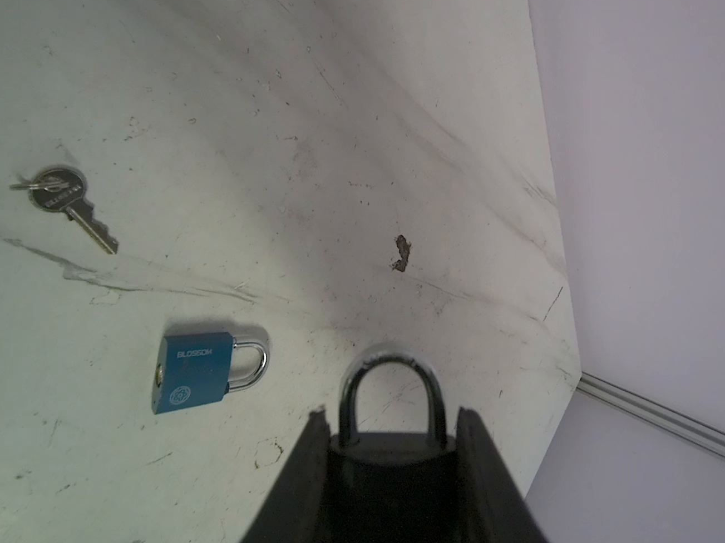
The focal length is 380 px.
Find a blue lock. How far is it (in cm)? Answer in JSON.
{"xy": [191, 379], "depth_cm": 20.3}
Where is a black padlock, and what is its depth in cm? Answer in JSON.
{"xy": [391, 472], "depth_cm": 8.4}
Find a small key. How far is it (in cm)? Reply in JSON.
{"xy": [65, 201], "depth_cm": 16.6}
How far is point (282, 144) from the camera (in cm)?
23.3
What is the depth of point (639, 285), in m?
0.571
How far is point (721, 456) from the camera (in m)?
0.646
